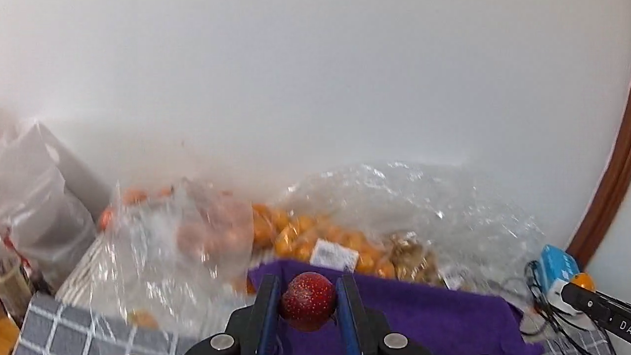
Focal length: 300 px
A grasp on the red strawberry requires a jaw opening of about 22mm.
